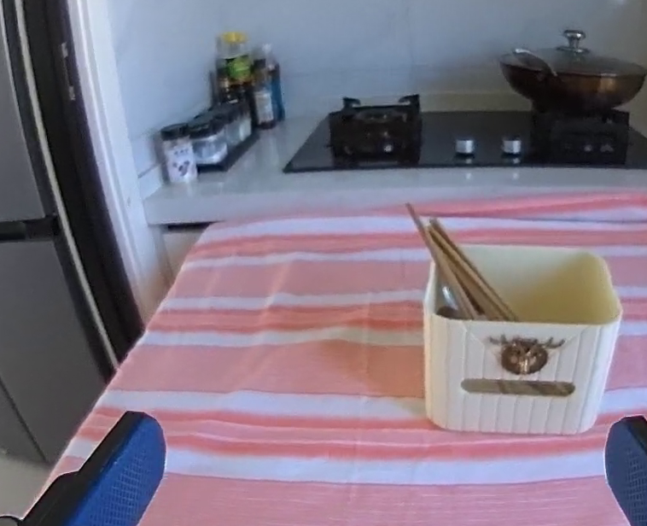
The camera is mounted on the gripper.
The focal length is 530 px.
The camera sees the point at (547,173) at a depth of 832 millimetres.
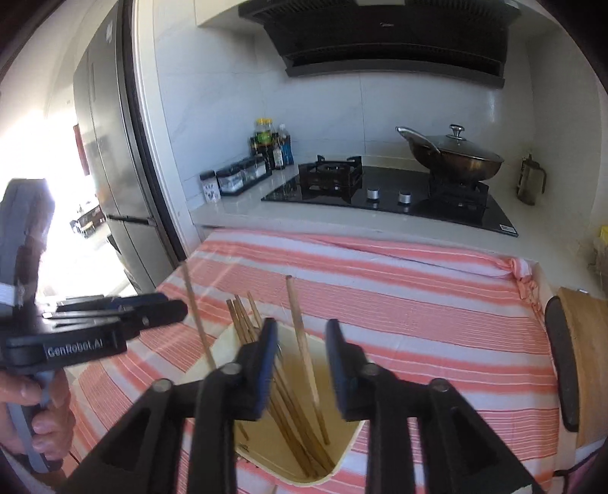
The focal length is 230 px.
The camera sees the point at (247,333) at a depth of 229 millimetres.
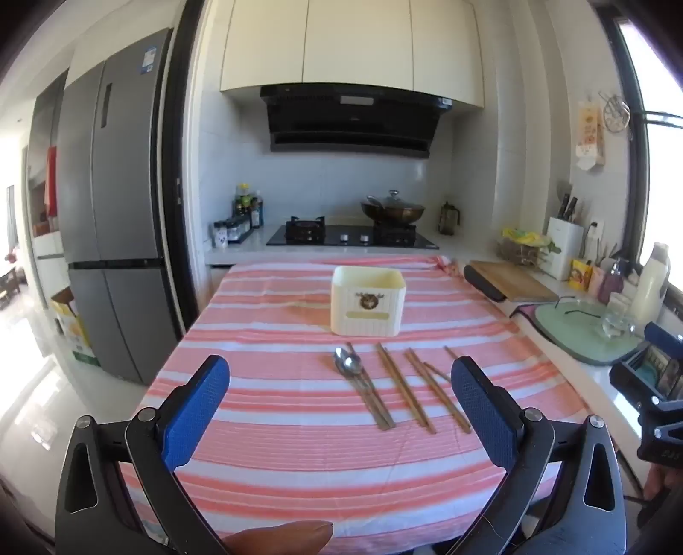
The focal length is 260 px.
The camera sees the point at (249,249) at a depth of 1009 millimetres.
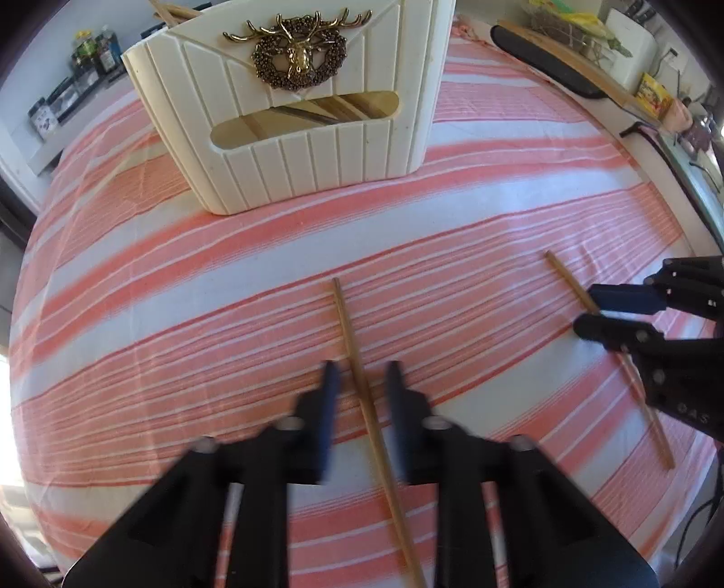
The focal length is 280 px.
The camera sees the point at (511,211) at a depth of 162 millimetres.
